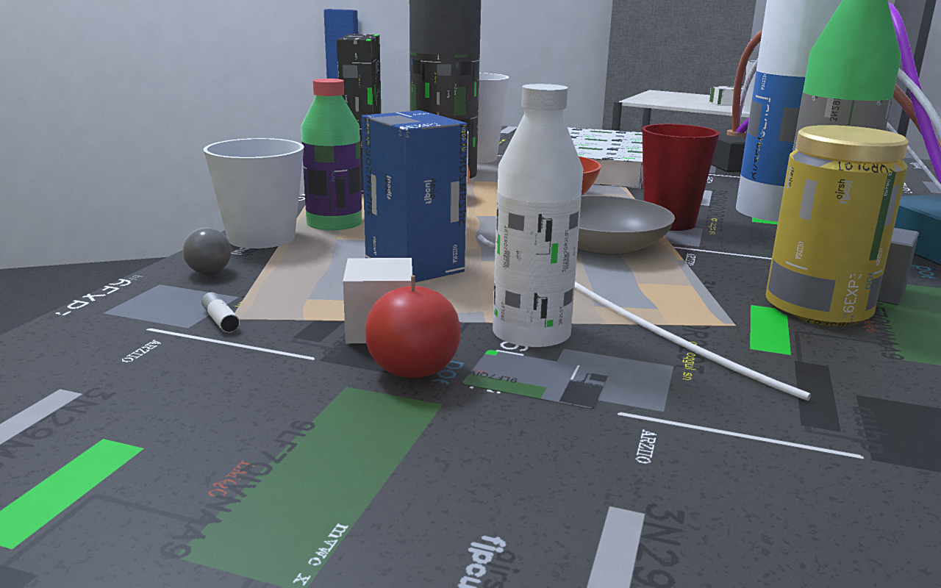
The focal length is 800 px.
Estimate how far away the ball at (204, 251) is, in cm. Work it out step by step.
Actual size ~ 3.9 cm
Endpoints: (182, 251), (231, 251)
Size in pixels = 231 - 182 = 49 px
Depth = focal length * actual size / size in pixels = 800 * 3.9 / 49 = 63.7 cm
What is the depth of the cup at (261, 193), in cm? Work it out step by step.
Actual size ~ 7.5 cm
Endpoints: (215, 193), (298, 193)
Size in pixels = 298 - 215 = 83 px
Depth = focal length * actual size / size in pixels = 800 * 7.5 / 83 = 72.3 cm
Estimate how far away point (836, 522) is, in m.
0.39
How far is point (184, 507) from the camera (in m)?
0.39
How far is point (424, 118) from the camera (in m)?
0.67
